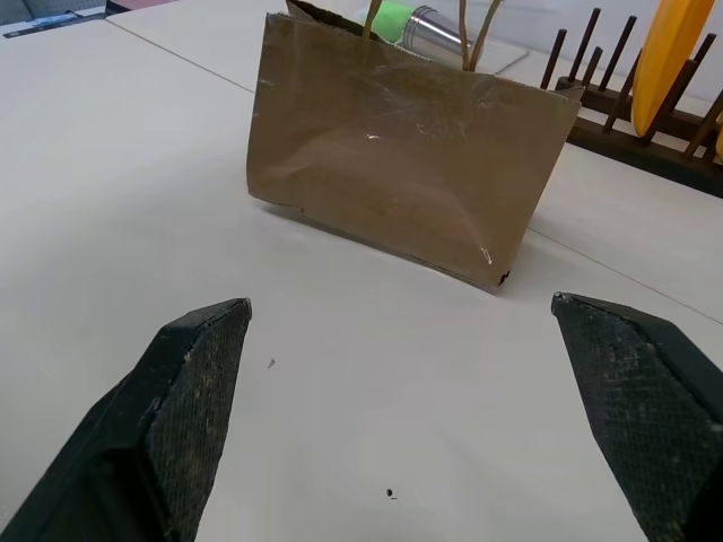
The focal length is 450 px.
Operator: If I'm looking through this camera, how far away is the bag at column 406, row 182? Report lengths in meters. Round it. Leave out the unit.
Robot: 0.28
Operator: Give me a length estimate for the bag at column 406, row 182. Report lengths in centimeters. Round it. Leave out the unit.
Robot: 19
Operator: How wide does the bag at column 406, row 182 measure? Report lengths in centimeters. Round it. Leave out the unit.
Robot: 12
